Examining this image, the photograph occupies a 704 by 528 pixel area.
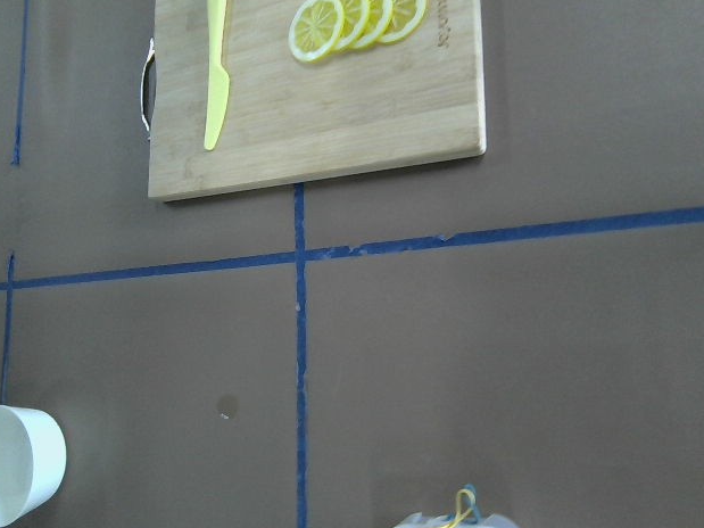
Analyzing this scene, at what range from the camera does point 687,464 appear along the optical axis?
1.100ft

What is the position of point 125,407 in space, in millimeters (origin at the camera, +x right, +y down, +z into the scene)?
(-230, 147, 535)

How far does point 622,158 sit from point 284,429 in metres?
0.342

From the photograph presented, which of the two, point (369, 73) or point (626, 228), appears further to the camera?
point (369, 73)

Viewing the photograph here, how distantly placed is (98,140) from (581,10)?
0.501m

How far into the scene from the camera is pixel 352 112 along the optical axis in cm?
44.3

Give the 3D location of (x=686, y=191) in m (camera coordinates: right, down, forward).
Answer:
(0.223, -0.048, 0.351)

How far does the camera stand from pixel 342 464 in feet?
1.416

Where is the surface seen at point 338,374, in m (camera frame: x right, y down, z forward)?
(-0.011, 0.093, 0.442)

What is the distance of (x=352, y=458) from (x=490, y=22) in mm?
367

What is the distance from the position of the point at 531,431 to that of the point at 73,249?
0.509 metres

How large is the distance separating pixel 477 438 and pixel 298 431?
152 mm

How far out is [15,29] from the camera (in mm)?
678

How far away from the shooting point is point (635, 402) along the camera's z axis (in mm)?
351

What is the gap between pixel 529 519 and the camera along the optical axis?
37.0 cm

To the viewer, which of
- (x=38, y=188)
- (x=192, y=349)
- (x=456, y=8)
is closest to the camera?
(x=456, y=8)

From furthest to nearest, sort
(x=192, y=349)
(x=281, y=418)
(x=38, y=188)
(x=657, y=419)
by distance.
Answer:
1. (x=38, y=188)
2. (x=192, y=349)
3. (x=281, y=418)
4. (x=657, y=419)

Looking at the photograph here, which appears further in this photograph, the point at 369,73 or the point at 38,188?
the point at 38,188

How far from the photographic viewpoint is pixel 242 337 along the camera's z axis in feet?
1.590

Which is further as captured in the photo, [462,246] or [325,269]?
[325,269]

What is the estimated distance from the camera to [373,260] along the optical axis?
43.9 cm

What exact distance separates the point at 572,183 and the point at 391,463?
9.96 inches

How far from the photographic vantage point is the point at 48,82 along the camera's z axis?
63.8cm
